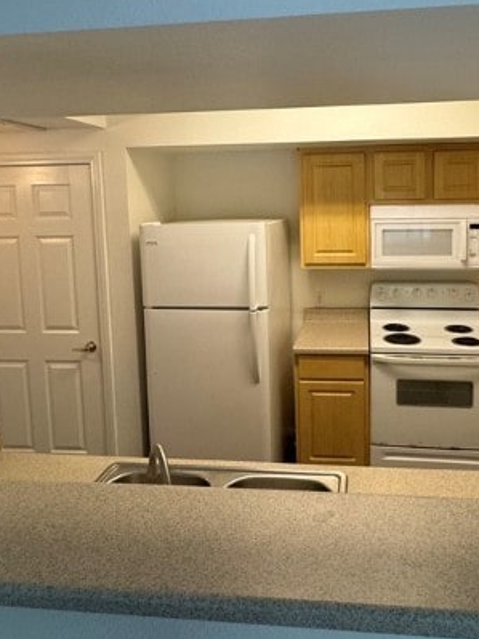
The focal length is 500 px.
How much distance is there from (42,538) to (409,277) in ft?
9.36

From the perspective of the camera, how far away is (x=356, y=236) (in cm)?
293

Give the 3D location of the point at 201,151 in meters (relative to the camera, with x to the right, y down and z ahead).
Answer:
(-0.23, -1.09, 3.11)

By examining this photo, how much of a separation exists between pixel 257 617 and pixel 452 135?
2358 millimetres

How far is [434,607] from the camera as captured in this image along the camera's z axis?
65 centimetres

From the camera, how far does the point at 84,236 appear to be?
2.98 meters

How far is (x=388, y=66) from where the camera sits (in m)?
0.86

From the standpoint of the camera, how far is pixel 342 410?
2.90 meters

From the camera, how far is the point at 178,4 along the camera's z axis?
64 cm

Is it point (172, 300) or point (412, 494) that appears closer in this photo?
point (412, 494)

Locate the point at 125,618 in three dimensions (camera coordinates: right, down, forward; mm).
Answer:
(-144, 397, 796)

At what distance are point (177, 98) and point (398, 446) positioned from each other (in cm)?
229

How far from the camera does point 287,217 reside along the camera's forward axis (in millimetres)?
3362

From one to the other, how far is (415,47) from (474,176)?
223cm

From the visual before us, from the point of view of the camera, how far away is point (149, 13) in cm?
65

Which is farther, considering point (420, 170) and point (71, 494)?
point (420, 170)

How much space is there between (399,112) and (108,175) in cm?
165

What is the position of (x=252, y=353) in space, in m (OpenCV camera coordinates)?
(0.09, 0.15, 2.79)

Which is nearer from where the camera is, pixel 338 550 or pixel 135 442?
pixel 338 550

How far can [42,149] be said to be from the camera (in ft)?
9.43

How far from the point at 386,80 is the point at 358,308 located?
8.27 ft

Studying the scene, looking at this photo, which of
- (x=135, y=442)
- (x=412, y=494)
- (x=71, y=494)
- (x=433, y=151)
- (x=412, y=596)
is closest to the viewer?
(x=412, y=596)

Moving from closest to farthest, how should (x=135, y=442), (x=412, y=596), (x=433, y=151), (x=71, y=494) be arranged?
(x=412, y=596) → (x=71, y=494) → (x=433, y=151) → (x=135, y=442)
